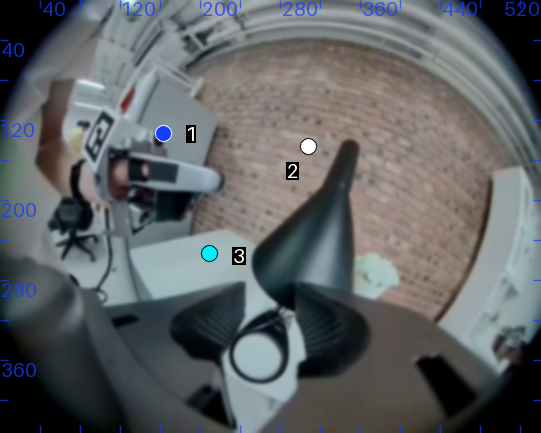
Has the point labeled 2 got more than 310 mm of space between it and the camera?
yep
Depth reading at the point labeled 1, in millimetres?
roughly 481 mm
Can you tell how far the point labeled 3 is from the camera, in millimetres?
roughly 569 mm
